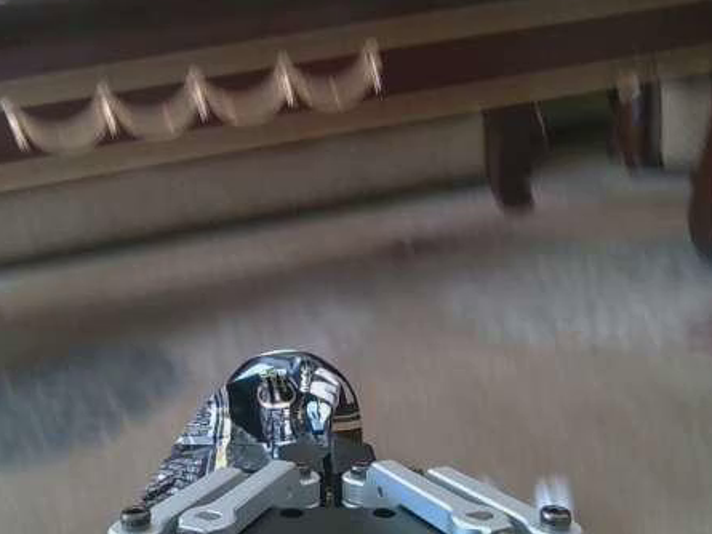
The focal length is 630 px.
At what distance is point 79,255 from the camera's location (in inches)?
74.29

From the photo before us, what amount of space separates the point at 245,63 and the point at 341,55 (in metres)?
0.118

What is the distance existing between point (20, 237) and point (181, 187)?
19.91 inches

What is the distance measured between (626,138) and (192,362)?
1.533 m

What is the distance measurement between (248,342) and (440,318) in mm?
300

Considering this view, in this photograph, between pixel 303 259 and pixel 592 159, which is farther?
pixel 592 159

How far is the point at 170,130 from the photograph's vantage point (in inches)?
29.91

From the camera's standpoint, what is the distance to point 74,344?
1077 mm

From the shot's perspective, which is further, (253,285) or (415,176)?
(415,176)

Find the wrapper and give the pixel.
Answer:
[266, 411]

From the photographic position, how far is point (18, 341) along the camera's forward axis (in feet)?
3.755

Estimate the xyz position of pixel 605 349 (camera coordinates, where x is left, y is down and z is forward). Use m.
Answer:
(-0.303, 0.102, 0.795)

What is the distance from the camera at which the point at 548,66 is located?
86.2cm

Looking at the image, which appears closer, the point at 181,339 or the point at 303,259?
the point at 181,339

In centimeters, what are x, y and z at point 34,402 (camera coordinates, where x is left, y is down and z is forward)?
(46.0, 19.3, 84.5)

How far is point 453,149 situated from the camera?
6.787 ft

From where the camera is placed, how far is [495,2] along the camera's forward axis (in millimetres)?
818

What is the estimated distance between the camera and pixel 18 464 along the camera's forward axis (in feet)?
2.220
